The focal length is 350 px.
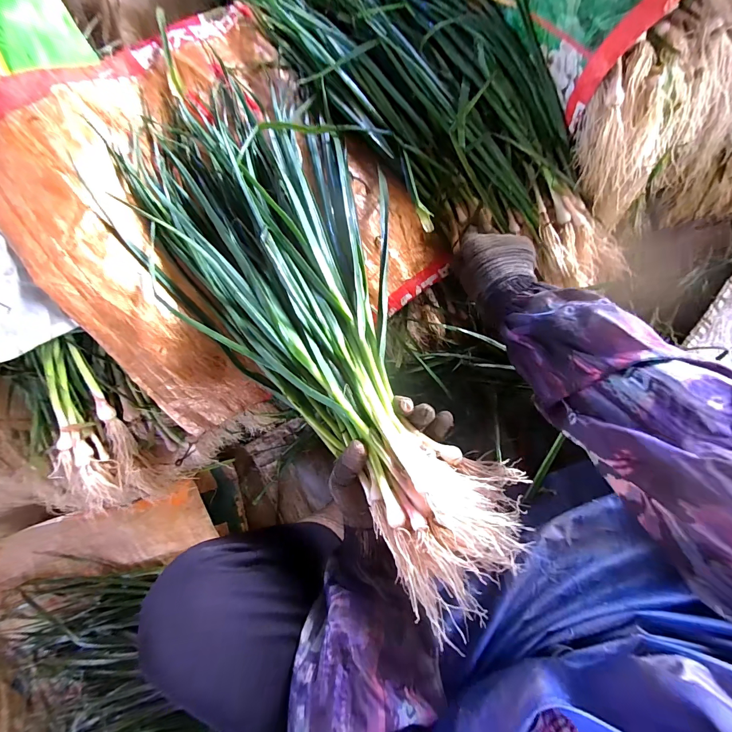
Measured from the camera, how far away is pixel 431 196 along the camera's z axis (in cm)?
48.5

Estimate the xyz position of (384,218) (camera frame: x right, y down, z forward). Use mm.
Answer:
(21, -175, 417)

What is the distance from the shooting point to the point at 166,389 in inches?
17.07

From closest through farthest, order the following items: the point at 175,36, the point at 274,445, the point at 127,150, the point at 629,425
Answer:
the point at 629,425, the point at 127,150, the point at 175,36, the point at 274,445

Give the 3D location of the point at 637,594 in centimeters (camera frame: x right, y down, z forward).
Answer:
(26.2, 22.1, 34.0)

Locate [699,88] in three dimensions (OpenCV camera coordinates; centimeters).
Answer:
(35.7, -29.7, 37.7)

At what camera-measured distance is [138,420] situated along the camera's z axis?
0.467m

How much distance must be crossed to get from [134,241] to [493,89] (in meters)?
0.481

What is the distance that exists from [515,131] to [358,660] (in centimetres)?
58.4

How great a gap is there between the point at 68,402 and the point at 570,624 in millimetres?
607

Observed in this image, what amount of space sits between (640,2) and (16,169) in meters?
0.703

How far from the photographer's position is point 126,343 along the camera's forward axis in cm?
41.8

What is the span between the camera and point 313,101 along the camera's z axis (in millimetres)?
500

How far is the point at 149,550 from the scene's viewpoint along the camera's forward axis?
2.370 ft

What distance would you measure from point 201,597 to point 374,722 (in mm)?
166

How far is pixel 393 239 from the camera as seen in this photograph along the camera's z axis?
0.474m

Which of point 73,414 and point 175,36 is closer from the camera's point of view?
point 73,414

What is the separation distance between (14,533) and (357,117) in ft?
3.242

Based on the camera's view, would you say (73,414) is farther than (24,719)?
No

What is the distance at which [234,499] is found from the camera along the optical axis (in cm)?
76.3

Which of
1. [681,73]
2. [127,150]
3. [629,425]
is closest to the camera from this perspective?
[629,425]

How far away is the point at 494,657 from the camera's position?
1.108 ft

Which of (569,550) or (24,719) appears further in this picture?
(24,719)
